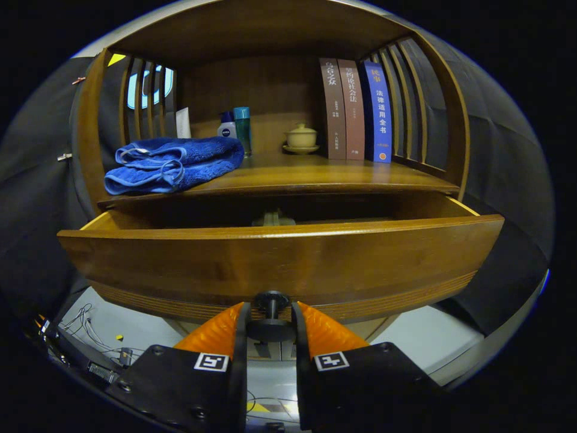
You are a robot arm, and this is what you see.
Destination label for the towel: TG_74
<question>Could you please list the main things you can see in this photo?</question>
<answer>There is a wooden shelf with a folded cloth, bottles, a small lidded pot and some thick books, above an open drawer.</answer>
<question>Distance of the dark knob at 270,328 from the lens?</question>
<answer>10.2 centimeters</answer>
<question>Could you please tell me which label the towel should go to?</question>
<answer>Label TG_74</answer>
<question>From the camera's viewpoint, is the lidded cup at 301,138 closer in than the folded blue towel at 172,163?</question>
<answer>no</answer>
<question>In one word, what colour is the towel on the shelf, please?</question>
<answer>Blue</answer>
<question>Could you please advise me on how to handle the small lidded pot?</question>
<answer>Please grip it gently around the body and keep it upright so the lid doesn't slip off.</answer>
